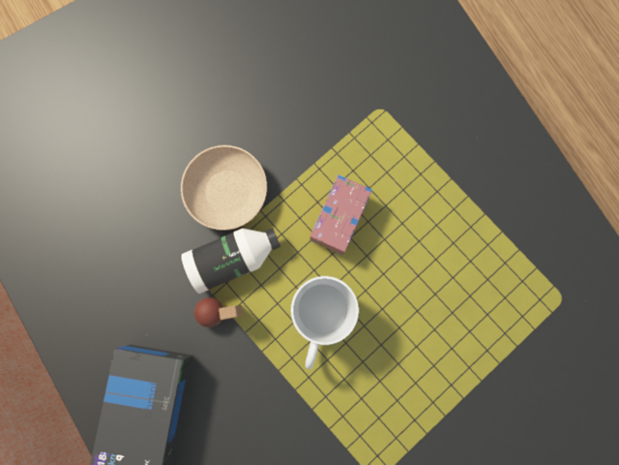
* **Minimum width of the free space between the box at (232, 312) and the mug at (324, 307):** 8 cm
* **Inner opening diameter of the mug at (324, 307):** 8 cm
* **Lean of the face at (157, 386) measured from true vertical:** 90°
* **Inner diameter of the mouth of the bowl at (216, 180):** 12 cm
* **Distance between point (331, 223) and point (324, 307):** 13 cm
